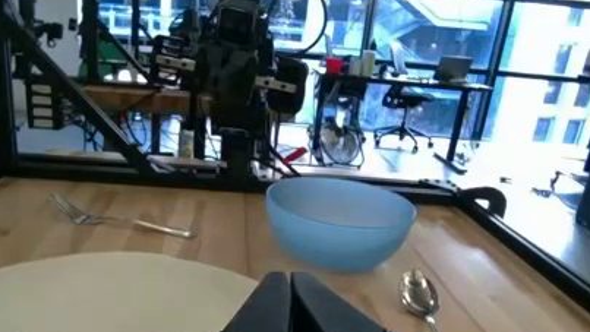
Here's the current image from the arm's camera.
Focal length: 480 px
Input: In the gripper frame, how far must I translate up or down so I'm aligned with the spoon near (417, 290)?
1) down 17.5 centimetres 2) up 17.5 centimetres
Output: 1
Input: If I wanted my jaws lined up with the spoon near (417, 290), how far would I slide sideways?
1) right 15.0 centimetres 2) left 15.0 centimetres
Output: 1
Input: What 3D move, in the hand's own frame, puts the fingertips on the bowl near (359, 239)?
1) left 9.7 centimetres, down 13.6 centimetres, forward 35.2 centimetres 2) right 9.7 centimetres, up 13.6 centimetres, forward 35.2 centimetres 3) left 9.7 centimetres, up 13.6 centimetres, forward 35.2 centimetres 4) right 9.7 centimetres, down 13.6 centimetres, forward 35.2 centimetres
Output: 4
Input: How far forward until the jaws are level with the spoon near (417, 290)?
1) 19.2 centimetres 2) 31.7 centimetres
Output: 2
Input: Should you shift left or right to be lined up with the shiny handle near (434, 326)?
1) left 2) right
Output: 2
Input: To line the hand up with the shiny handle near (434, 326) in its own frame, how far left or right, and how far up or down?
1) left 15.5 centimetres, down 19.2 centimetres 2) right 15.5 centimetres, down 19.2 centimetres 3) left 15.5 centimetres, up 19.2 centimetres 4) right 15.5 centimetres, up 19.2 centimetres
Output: 2
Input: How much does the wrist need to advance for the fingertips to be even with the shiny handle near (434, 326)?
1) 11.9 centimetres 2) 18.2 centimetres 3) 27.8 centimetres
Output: 3
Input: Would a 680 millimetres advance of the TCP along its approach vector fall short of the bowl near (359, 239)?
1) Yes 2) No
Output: 2
